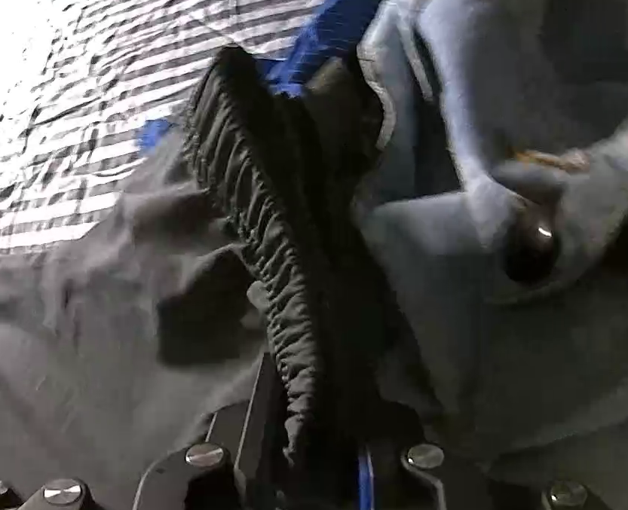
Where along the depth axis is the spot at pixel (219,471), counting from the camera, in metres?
0.075 metres

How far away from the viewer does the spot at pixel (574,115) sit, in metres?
0.114 metres

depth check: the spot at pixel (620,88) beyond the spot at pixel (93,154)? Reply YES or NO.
NO

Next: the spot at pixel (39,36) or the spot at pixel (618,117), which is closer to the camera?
the spot at pixel (618,117)

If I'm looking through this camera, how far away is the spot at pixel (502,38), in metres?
0.108 metres

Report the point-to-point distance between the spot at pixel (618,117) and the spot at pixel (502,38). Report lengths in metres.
0.043 metres

